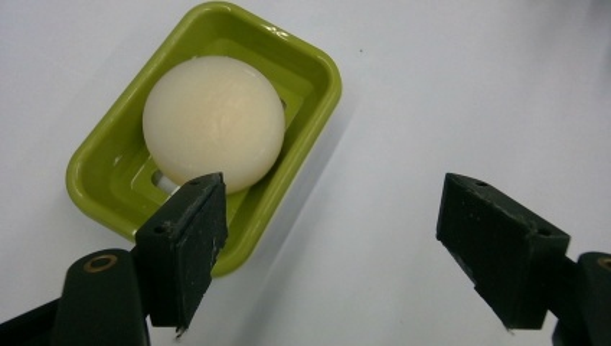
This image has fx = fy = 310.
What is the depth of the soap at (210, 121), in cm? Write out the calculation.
Actual size ≈ 6.6 cm
Edge pixels: (143, 110), (285, 135)
Apparent size = √((285 - 143)² + (135 - 110)²) = 144 px
Depth = focal length × actual size / apparent size = 310 × 6.6 / 144 = 14.2 cm
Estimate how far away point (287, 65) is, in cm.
18.5
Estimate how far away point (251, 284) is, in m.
0.170
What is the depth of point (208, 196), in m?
0.084
